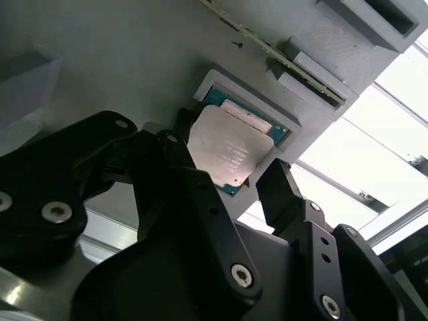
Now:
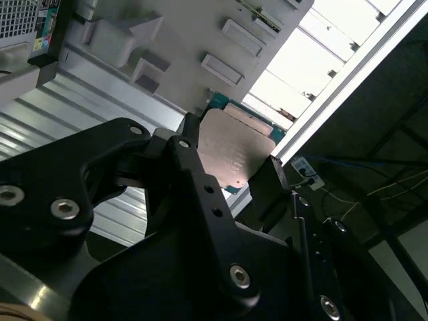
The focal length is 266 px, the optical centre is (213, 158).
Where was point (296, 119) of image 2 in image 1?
hidden
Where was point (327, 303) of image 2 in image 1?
on the gripper
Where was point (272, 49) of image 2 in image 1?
[311, 128]
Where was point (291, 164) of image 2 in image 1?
hidden
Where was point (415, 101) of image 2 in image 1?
out of view
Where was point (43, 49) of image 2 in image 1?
out of view
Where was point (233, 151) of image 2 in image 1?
moved
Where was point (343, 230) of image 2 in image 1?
on the gripper
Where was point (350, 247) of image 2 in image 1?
on the gripper
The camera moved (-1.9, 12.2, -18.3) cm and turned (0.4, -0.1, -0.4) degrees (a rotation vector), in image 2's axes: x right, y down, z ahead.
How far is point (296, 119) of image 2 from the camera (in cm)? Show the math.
Same point in image 1: hidden, so can't triangulate
Estimated depth: about 39.3 cm
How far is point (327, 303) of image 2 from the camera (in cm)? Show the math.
Same point in image 1: it moves with the camera, so can't triangulate
Estimated depth: about 6.8 cm
